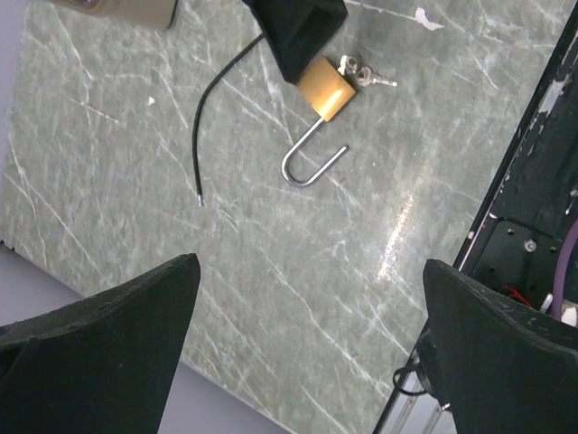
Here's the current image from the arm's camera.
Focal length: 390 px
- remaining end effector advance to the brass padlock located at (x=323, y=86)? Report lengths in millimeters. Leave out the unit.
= 288
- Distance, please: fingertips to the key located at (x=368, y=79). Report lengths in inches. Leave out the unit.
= 12.4
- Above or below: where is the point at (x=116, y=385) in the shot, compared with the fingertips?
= below
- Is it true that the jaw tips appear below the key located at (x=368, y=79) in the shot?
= yes
